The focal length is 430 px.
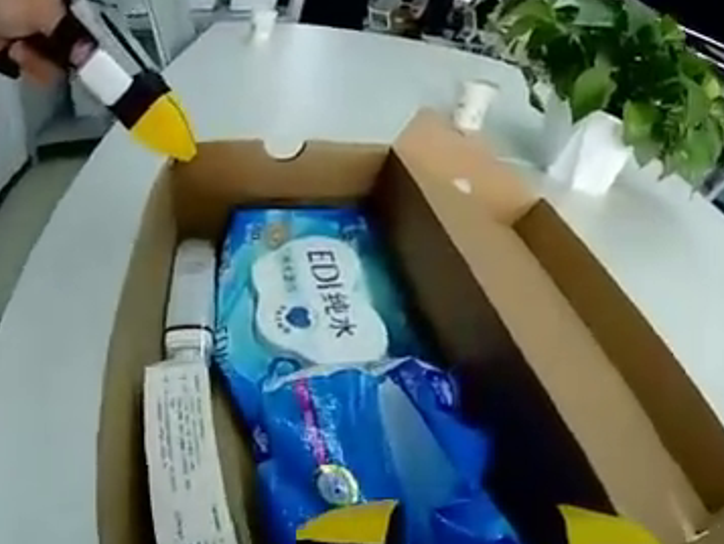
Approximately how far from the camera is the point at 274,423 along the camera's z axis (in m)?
0.164

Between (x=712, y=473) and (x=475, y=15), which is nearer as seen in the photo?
(x=712, y=473)

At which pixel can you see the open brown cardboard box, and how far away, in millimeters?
[591,360], 249 millimeters

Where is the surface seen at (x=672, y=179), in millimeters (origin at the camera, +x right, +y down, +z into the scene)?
(736, -247, 830)

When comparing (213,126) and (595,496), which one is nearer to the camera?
(595,496)

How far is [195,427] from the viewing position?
0.140 m

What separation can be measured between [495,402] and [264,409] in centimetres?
9.8

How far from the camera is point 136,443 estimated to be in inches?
5.37

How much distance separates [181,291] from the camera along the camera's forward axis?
236mm

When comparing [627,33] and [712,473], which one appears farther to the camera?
[627,33]

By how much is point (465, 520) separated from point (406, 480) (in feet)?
0.094

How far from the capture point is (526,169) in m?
0.575

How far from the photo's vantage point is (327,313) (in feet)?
0.795

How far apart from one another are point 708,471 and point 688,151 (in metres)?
0.421

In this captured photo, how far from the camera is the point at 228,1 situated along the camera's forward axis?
189.2cm

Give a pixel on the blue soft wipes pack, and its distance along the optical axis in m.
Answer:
[357,402], 0.168 m

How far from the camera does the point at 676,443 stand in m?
0.203

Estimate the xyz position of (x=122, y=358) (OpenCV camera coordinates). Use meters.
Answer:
(-0.093, 0.029, 0.143)

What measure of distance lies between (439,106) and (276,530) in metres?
0.745
